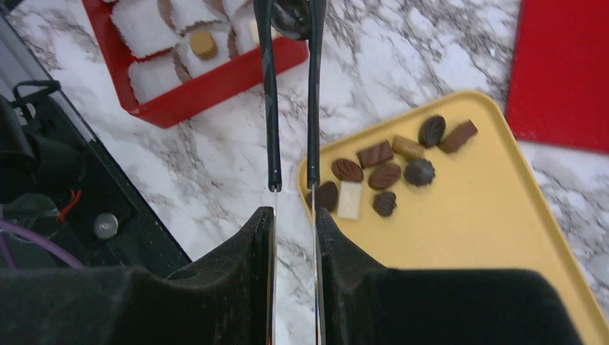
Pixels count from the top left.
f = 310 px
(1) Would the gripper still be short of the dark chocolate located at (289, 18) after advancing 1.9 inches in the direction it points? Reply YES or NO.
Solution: YES.
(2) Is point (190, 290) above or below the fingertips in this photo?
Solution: Below.
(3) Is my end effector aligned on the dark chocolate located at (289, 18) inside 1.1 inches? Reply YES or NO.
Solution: NO.
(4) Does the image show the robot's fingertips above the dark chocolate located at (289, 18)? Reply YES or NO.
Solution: NO.
